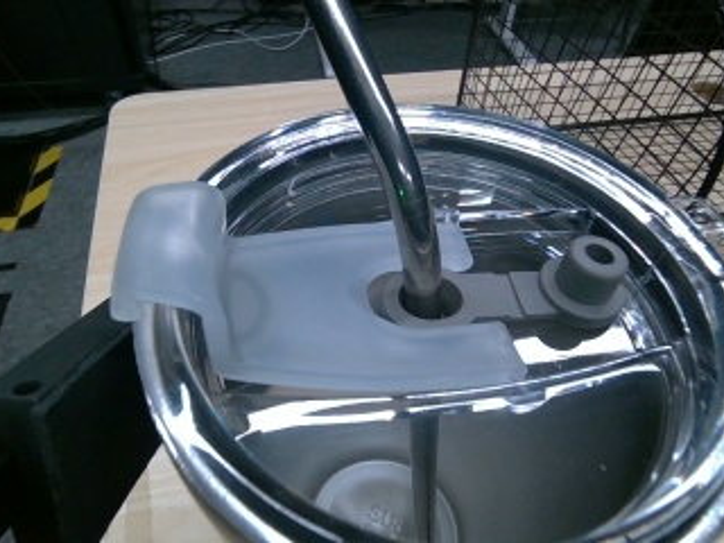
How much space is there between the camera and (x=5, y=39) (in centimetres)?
139.7

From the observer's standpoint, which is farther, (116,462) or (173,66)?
(173,66)

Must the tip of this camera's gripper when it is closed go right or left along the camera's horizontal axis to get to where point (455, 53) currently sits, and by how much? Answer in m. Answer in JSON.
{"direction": "right", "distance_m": 0.370}

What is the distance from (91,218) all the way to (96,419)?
4.511 ft

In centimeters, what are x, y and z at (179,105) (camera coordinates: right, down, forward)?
(-15.1, -13.9, 41.4)

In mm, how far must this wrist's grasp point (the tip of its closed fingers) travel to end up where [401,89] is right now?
371

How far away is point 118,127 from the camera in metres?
0.391

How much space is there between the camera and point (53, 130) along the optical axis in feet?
4.833

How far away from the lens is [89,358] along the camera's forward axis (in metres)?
0.066

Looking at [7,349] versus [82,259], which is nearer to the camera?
[7,349]

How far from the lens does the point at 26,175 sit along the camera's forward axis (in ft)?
4.482

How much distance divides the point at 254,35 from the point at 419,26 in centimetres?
71.5

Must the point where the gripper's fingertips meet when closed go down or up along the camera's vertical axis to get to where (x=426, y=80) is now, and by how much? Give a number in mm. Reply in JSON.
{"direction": "up", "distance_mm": 186}

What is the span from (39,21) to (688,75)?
1.601 metres

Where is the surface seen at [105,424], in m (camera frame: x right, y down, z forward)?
(-0.036, 0.021, 0.069)

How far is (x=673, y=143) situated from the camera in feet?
1.320

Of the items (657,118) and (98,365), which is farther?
(657,118)

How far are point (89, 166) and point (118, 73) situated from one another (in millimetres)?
338

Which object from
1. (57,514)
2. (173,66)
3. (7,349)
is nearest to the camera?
(57,514)

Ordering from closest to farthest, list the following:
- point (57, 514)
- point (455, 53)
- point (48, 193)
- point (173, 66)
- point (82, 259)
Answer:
point (57, 514), point (82, 259), point (48, 193), point (173, 66), point (455, 53)

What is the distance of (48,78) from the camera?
1.493 metres

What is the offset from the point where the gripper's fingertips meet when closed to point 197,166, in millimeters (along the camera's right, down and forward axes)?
(-132, -83, 245)

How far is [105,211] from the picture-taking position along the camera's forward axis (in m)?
0.323

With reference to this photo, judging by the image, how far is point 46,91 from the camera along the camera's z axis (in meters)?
1.518

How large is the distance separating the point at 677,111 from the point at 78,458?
1.718ft

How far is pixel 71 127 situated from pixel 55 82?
6.17 inches

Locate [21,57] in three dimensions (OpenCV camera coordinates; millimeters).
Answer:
(-976, -615, 1439)
